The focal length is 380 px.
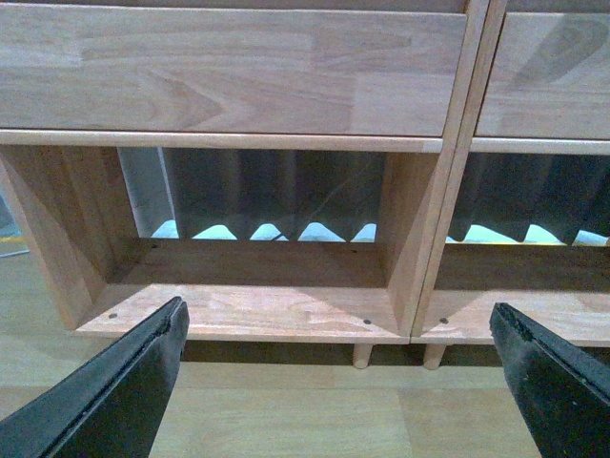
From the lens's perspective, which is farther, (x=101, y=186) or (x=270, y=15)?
(x=101, y=186)

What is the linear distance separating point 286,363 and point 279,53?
0.585m

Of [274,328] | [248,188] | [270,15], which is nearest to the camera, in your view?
[270,15]

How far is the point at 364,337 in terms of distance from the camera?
658mm

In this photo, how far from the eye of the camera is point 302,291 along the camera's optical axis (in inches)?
29.89

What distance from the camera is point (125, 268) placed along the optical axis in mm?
804

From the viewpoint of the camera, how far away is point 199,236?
3.036 ft

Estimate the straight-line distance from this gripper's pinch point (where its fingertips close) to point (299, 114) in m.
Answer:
0.368

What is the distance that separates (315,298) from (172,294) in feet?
0.918

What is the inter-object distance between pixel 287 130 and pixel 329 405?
0.502m

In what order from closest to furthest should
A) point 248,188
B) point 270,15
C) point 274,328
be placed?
point 270,15 < point 274,328 < point 248,188

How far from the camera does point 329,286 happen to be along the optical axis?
771mm

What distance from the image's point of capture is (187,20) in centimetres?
38.4

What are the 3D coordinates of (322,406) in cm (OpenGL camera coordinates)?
(3.3, -31.2, -68.8)

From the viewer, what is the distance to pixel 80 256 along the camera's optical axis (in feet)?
2.108

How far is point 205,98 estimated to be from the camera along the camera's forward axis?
425mm

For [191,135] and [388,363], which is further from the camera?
[388,363]

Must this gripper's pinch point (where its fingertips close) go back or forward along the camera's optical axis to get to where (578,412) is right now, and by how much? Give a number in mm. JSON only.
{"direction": "back", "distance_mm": 28}

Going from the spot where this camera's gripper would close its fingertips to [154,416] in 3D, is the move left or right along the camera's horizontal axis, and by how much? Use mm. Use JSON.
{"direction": "left", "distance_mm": 43}

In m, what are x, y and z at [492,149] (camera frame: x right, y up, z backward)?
(0.227, 0.103, -0.457)

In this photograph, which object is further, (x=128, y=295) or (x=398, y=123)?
(x=128, y=295)

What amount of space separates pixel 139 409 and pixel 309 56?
1.291 feet

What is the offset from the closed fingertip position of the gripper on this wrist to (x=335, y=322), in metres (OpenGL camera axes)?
(0.048, -0.136, -0.585)

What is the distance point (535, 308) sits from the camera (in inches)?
28.43

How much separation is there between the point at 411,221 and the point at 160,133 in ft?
1.219

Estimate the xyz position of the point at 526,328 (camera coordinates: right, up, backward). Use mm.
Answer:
(52, -22, -88)

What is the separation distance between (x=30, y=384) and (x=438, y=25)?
0.922 meters
